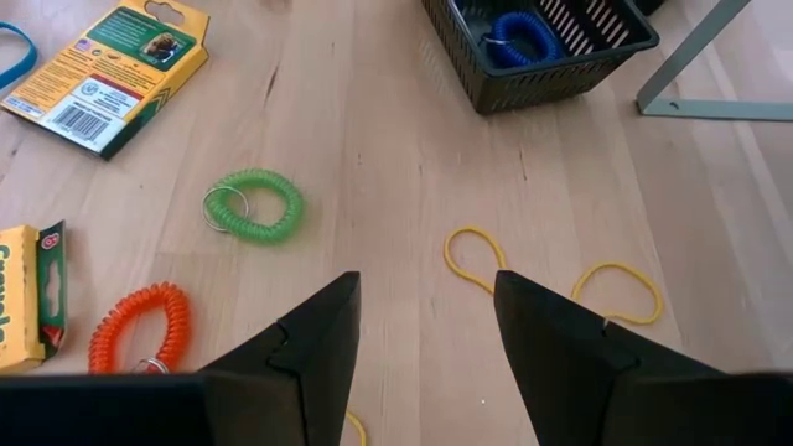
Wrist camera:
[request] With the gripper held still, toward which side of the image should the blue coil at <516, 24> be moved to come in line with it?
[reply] Left.
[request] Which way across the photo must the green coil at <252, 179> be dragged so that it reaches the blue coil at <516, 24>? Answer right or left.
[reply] Right.
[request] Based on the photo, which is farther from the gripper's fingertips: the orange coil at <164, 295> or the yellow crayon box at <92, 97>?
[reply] The yellow crayon box.
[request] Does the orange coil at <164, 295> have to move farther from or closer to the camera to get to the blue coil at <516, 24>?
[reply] Farther.
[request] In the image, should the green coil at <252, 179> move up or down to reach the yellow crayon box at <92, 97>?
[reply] Up.
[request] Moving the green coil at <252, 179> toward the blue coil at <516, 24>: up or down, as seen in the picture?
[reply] Up.
